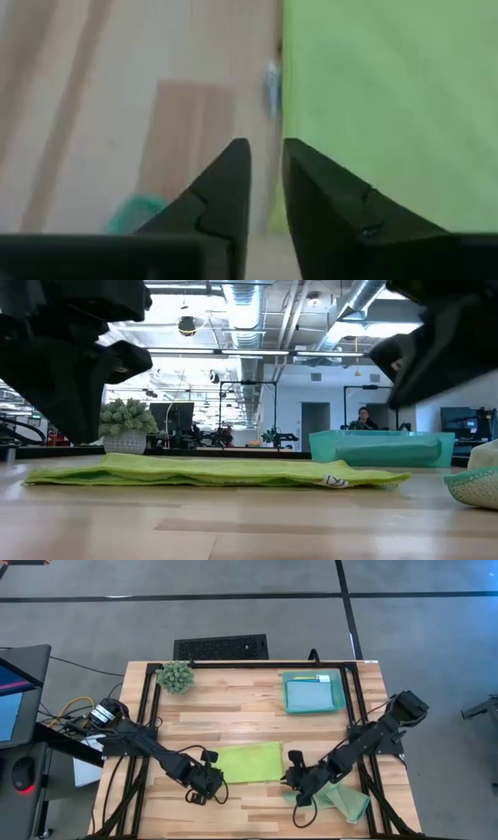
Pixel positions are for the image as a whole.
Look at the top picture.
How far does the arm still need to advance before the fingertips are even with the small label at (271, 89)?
3.2in or so.

